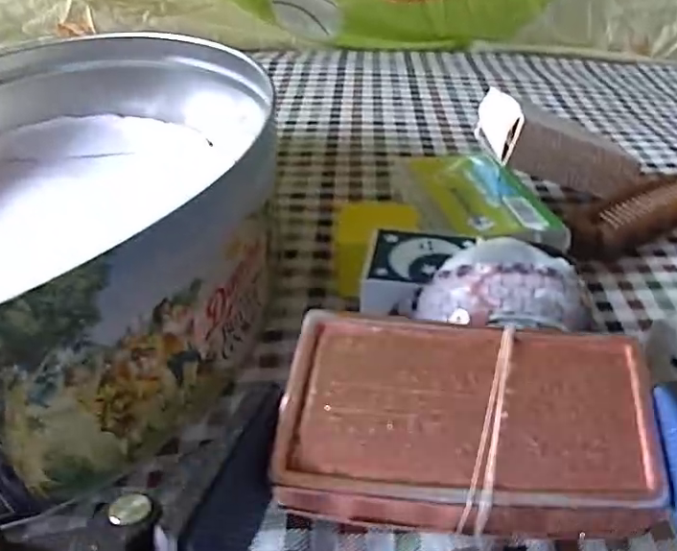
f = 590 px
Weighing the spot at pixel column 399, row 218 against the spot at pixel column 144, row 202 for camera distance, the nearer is the spot at pixel column 399, row 218.
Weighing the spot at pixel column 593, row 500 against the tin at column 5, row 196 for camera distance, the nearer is the spot at pixel column 593, row 500.
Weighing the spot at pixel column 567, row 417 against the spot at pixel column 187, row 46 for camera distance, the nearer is the spot at pixel column 567, row 417.
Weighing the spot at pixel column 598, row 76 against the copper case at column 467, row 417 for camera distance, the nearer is the copper case at column 467, row 417.
